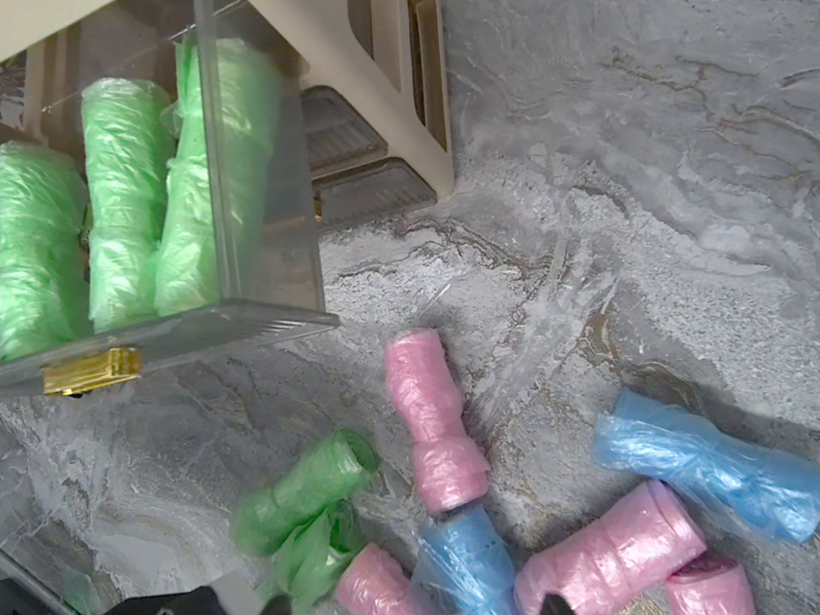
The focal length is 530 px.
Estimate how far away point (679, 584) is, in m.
0.263
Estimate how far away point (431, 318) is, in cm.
36.7
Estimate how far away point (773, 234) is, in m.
0.290
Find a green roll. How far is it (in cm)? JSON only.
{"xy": [334, 468], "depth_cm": 34.5}
